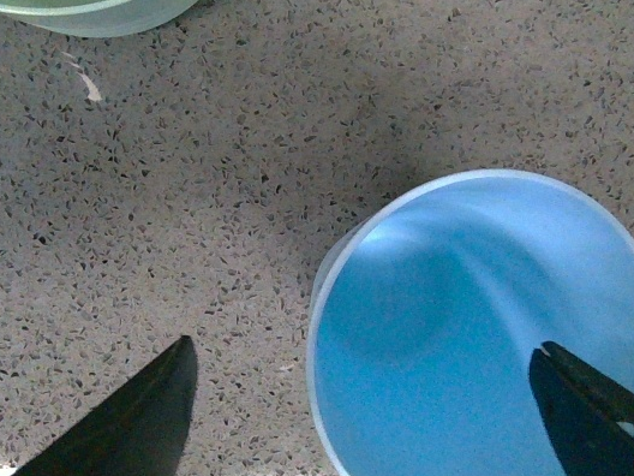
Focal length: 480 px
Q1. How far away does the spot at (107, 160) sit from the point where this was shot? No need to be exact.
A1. 165 millimeters

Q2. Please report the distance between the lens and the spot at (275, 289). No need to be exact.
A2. 172 millimeters

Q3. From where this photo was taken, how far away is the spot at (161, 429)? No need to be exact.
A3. 81 millimeters

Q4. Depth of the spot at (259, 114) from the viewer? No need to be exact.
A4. 172 millimeters

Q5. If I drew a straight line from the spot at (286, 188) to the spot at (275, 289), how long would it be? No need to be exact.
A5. 36 millimeters

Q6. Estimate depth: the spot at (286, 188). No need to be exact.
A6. 173 millimeters

